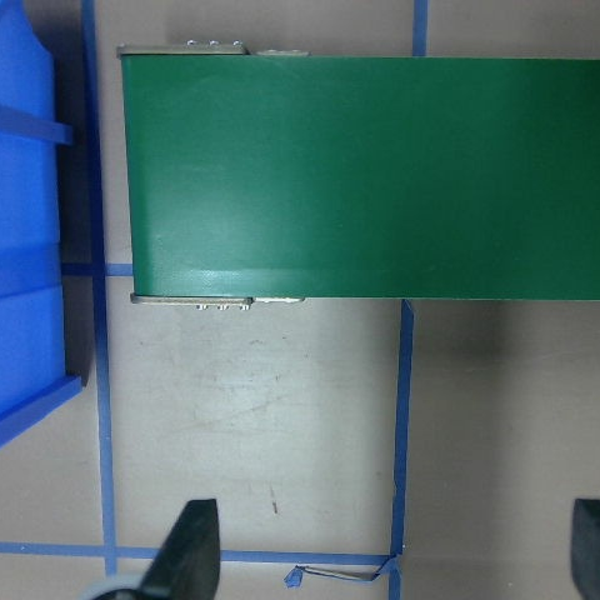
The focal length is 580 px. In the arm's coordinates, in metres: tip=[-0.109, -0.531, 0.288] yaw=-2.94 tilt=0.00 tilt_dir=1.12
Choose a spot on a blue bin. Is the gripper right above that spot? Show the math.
Blue bin: pixel (9, 378)
Going straight down, the gripper lands at: (375, 331)
Offset right in the picture ≈ -0.241 m
Offset up in the picture ≈ -0.013 m
Picture right, in the arm's axes = (cos(yaw), sin(yaw)) = (cos(-2.94), sin(-2.94)) = (-0.980, -0.200)
Picture up, in the arm's axes = (-sin(yaw), cos(yaw)) = (0.200, -0.980)
Move = offset right × picture right + offset up × picture up = -0.241 × (-0.980, -0.200) + (-0.013) × (0.200, -0.980) = (0.234, 0.061) m
Goal = tip + move = (-0.109, -0.531) + (0.234, 0.061) = (0.125, -0.470) m
Length of the move = √(0.234² + 0.061²) = 0.242 m
Lined up (within 0.02 m)? 0.242 ≥ 0.02, so no
